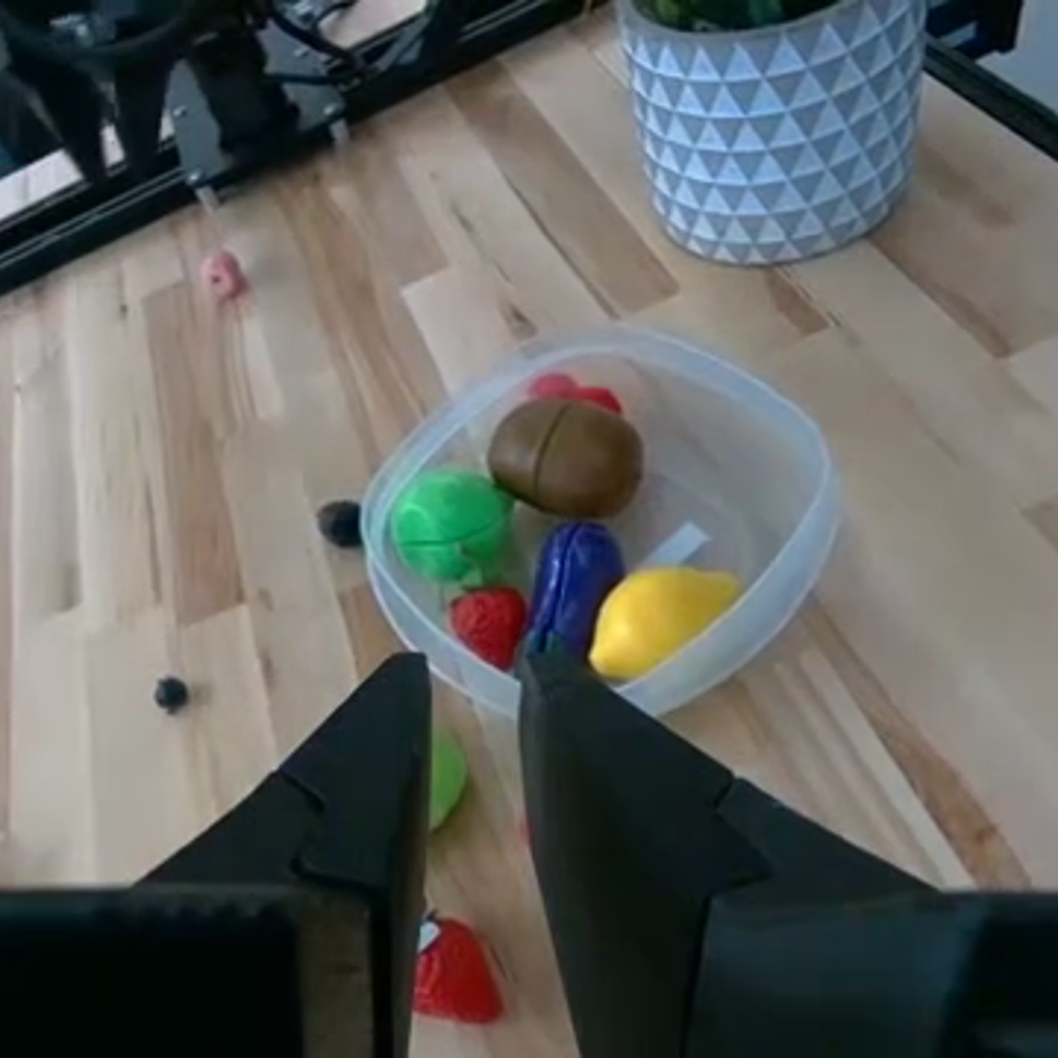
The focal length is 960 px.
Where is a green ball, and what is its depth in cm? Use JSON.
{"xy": [451, 527], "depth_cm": 38.1}
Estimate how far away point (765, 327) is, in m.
0.456
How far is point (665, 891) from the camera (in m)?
0.064
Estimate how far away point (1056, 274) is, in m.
0.419
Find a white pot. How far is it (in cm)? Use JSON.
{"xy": [780, 107], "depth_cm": 40.6}
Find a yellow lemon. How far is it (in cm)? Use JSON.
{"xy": [668, 601], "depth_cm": 33.0}
